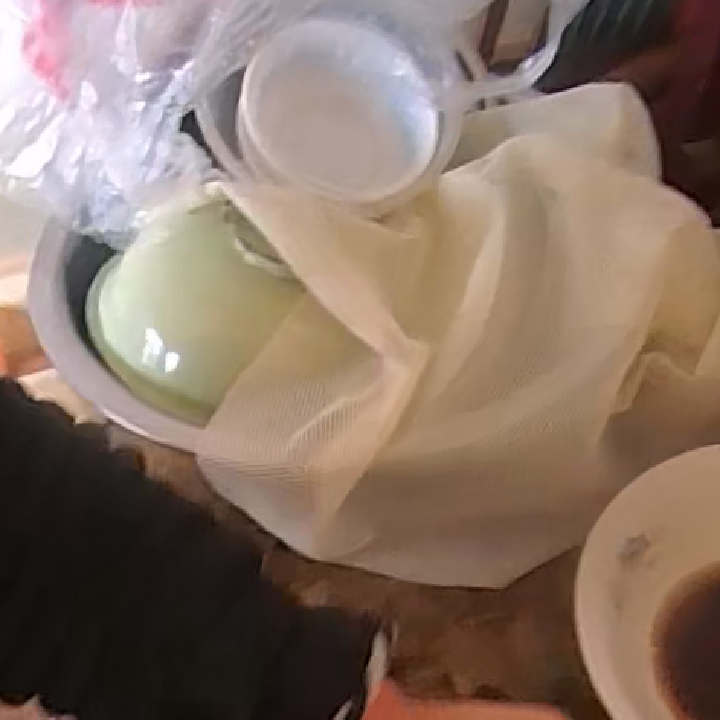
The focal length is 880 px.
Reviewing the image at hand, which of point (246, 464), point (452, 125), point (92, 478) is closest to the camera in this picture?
point (92, 478)

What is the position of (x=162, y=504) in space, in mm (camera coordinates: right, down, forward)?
(-66, 49, 298)

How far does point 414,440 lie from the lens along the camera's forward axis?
40.3cm

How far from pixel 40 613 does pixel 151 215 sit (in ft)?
0.819

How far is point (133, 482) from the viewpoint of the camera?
0.302 metres

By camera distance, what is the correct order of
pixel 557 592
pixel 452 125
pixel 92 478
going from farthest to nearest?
pixel 452 125
pixel 557 592
pixel 92 478

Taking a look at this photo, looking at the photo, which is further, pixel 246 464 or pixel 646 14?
pixel 646 14

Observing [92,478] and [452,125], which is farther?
[452,125]

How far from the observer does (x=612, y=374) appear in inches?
16.44

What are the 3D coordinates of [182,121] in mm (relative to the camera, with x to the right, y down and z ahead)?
(-92, -125, 484)

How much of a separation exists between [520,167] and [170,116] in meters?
0.193

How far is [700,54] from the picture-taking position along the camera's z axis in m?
0.635

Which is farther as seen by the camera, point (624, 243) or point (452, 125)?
point (452, 125)

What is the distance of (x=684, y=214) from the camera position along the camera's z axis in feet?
1.461

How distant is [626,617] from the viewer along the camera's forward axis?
1.293 ft

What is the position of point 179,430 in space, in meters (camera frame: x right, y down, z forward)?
(-0.084, 0.034, 0.419)

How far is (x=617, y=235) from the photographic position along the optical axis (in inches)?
18.17

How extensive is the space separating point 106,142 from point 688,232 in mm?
304

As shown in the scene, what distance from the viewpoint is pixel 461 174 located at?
51.7 centimetres

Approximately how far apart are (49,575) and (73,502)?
0.079 feet

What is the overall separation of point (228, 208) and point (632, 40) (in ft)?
1.308

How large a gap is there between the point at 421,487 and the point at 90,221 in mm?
236

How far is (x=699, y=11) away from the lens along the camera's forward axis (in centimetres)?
62.9
